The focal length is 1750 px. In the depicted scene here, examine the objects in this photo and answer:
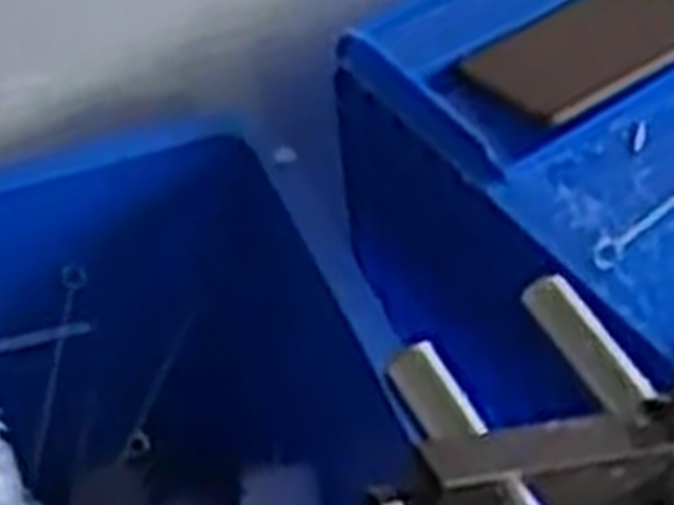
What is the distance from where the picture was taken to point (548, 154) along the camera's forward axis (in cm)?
80.2

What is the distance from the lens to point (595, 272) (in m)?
0.746

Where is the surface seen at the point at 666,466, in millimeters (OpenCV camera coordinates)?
(83, 54, 454)

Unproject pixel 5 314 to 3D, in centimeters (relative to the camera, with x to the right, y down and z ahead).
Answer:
(-16.9, 3.2, 89.0)

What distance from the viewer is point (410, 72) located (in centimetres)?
83.7

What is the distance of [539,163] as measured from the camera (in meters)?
0.801

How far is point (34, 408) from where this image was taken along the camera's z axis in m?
0.867

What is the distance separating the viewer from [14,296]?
34.89 inches

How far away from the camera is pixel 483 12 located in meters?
0.875

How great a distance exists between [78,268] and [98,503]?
0.134 m

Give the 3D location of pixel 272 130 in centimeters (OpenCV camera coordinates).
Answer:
(-3.3, -6.2, 89.0)

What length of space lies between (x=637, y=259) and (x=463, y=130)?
0.377 ft

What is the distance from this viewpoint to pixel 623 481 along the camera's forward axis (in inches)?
17.73

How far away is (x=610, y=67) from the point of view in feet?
2.719
